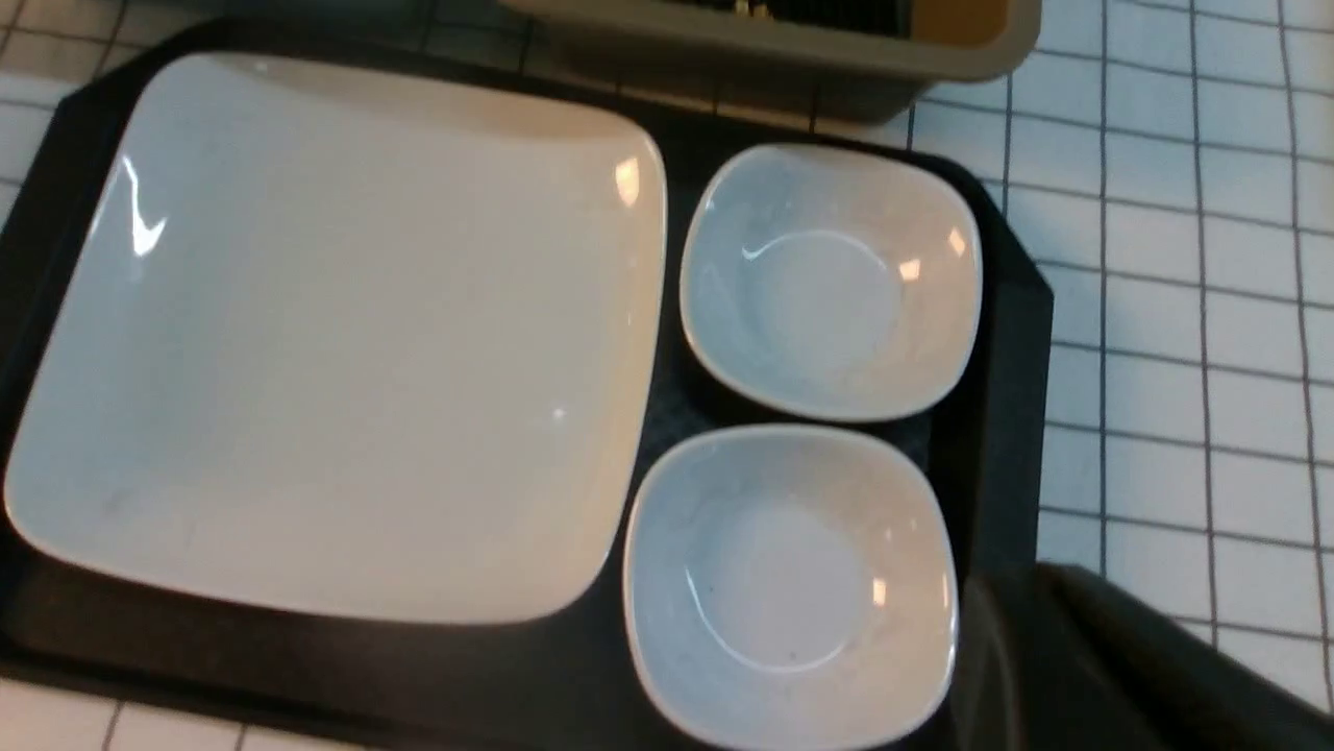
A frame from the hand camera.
> Which is further off, the black tray @ column 423, row 686 or the dish @ column 831, row 267?
[A] the dish
[B] the black tray
A
> I need the width of the large white plate @ column 336, row 413.
[A] 23.7 cm
[B] 34.2 cm
[C] 16.4 cm
A
> Determine the physical width of the dish @ column 831, row 267.
[A] 12.6 cm
[B] 2.2 cm
[C] 3.9 cm
[D] 7.0 cm
A
